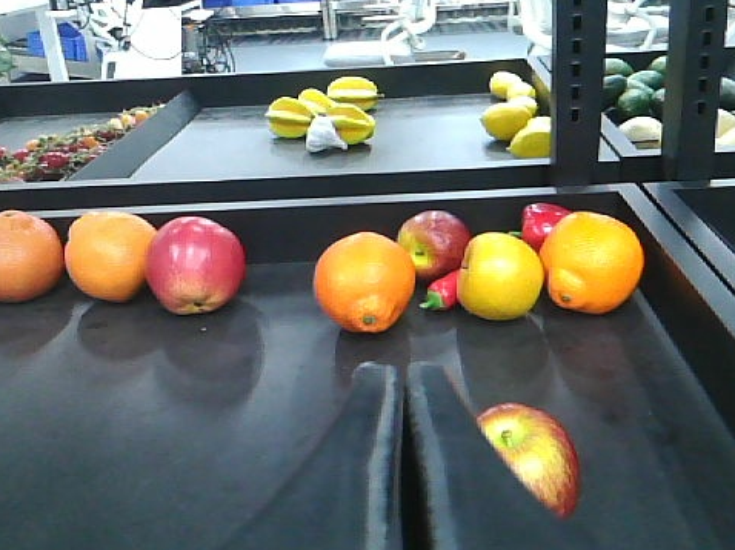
I need to know which of the spot at pixel (422, 211) and the spot at pixel (74, 452) is farther from the camera. Format: JSON
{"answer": "spot at pixel (422, 211)"}
So how far is the spot at pixel (74, 452) from the spot at pixel (422, 211) (mm)? No need to be exact. Format: JSON
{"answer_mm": 424}
Between the spot at pixel (14, 148) and the spot at pixel (615, 192), which is further from where the shot was taken? Format: JSON
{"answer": "spot at pixel (14, 148)"}
State how much farther from the camera the spot at pixel (197, 281) is than the spot at pixel (509, 380). (Unit: mm) No need to be exact. Format: JSON
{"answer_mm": 110}
